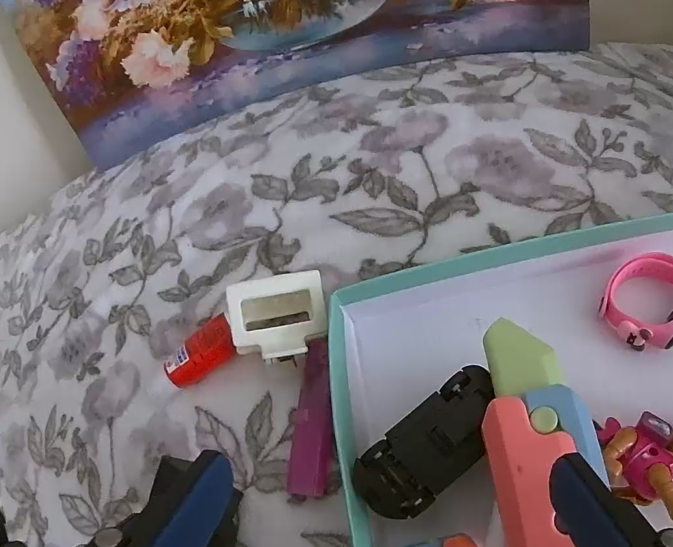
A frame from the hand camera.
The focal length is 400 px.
The box at (345, 401) lies at roughly 17.3 cm from the camera.
The point at (655, 352) lies at roughly 15.4 cm from the camera.
The point at (224, 26) lies at roughly 33.7 cm from the camera.
The point at (490, 473) lies at roughly 15.2 cm from the camera.
The point at (298, 6) lies at roughly 32.5 cm from the camera.
The point at (416, 247) lies at roughly 23.5 cm from the camera.
The distance from the camera to the point at (159, 95) is 39.0 cm.
